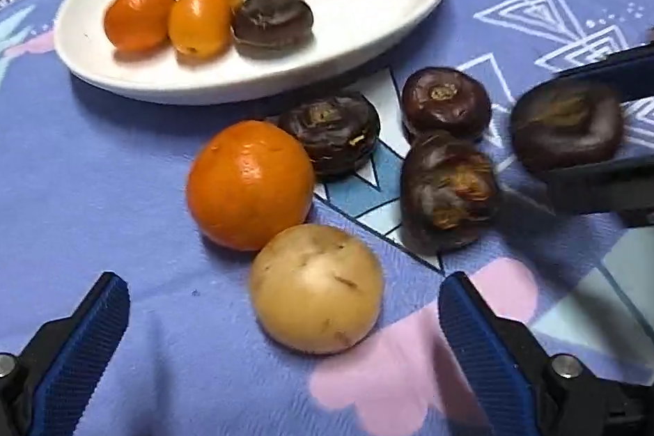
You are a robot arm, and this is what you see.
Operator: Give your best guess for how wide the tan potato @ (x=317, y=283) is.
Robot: Width-wise, the tan potato @ (x=317, y=283) comes in at 3.9 cm.
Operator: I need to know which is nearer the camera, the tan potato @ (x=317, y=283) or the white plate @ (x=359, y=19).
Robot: Between the tan potato @ (x=317, y=283) and the white plate @ (x=359, y=19), the one more in the foreground is the tan potato.
